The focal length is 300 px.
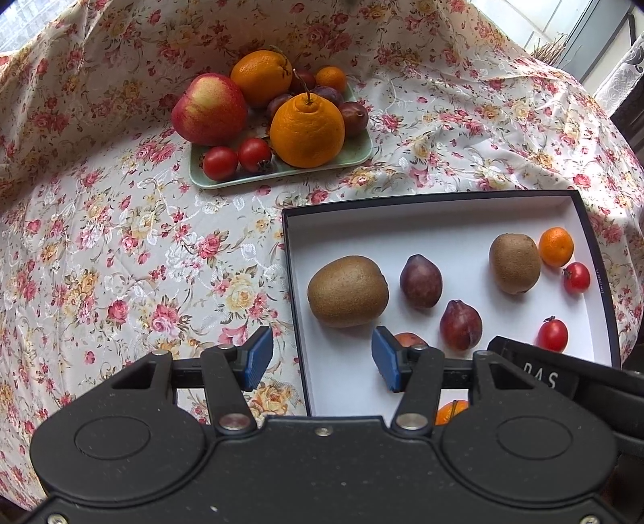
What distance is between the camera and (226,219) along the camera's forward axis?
266mm

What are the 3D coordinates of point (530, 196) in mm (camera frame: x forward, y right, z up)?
(250, 211, 67)

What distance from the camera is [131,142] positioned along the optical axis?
0.977 ft

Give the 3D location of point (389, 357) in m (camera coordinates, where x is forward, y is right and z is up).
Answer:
(0.110, 0.025, -0.037)

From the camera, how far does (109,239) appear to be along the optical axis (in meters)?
0.255

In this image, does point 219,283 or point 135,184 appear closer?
point 219,283

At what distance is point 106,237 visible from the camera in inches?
10.08

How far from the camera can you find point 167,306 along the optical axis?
238 mm

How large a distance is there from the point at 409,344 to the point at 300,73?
1.000 feet

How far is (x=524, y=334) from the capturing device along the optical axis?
0.774 ft

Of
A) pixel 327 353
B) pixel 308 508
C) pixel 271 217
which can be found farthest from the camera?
pixel 271 217

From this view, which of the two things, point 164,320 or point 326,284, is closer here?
point 326,284

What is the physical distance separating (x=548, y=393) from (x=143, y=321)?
28.4cm

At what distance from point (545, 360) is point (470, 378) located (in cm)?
3.7

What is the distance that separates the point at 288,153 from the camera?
251 millimetres

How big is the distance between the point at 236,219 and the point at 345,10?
0.269 meters

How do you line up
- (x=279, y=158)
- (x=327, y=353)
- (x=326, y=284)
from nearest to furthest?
(x=326, y=284) < (x=327, y=353) < (x=279, y=158)

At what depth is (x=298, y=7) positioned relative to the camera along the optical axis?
238 millimetres

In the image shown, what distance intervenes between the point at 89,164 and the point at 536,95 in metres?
0.636

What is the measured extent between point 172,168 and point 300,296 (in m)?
0.199

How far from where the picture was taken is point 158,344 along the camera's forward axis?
227 millimetres

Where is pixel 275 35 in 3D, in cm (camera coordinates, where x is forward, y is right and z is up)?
(26.3, -5.5, 25.4)

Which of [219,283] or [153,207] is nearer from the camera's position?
[219,283]
